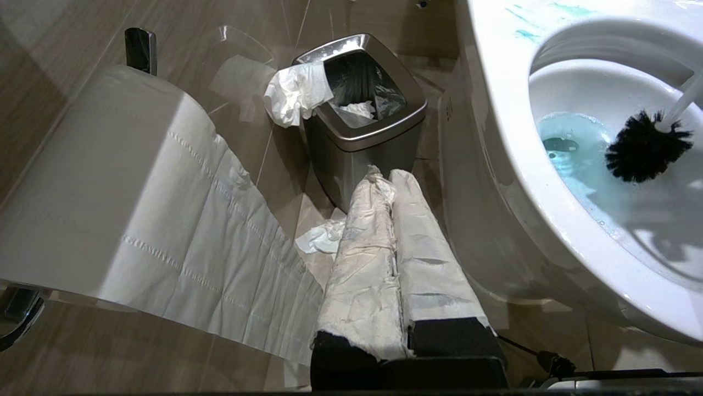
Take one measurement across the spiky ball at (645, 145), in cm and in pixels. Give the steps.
Physical size ≈ 8.5 cm
Edge pixels: (625, 123), (666, 169)
Size in pixels = √((666 − 625)² + (169 − 123)²) = 62 px
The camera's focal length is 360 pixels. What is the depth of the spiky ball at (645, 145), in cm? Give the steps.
Depth = focal length × physical size ÷ size in pixels = 360 × 8.5 ÷ 62 = 49.4 cm
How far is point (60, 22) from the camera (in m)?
0.207
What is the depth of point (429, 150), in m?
0.932
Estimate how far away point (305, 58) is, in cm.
62.8
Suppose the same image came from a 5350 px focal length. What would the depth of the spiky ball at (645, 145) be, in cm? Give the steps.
Depth = focal length × physical size ÷ size in pixels = 5350 × 8.5 ÷ 62 = 733.5 cm
